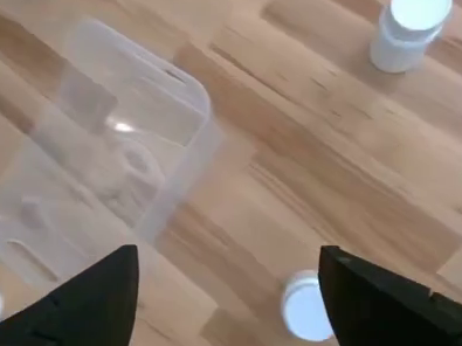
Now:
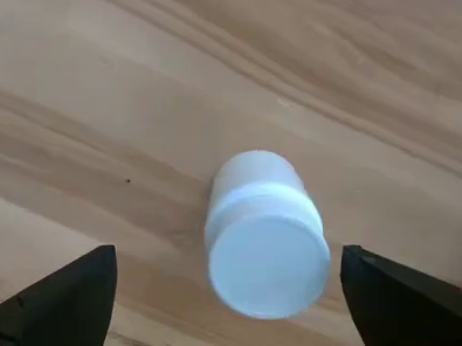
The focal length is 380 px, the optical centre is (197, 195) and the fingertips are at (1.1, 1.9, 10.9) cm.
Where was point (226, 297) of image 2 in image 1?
[297, 332]
